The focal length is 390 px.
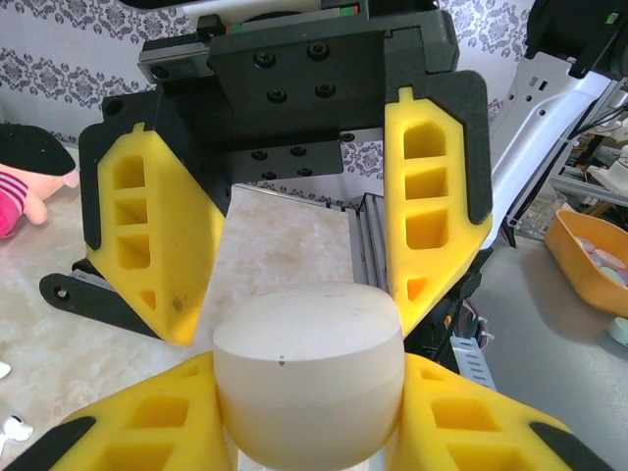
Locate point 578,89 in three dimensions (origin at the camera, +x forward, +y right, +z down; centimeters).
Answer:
(32.1, 22.8, -12.5)

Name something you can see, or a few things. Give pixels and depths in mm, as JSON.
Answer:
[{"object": "charging case", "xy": [308, 378], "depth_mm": 64}, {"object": "white case", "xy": [308, 353], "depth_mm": 65}]

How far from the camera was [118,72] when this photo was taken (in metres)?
0.664

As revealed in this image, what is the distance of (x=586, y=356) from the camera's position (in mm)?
556

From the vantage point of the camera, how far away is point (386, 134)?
10.2cm

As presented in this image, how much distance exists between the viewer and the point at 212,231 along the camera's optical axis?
0.150 meters

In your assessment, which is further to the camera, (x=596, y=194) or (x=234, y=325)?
(x=596, y=194)

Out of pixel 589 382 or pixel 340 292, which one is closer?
pixel 340 292

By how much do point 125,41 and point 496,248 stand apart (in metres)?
0.757

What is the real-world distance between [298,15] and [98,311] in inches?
15.02

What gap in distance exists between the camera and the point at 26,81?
0.678 metres

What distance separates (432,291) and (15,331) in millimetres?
430

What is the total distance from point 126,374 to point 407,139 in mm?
367

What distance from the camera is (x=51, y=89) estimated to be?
2.245 ft

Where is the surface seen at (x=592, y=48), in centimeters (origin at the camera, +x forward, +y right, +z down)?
(30.9, 23.0, -15.4)

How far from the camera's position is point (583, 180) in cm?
120.8

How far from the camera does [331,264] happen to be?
0.578m

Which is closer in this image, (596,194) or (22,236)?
(22,236)
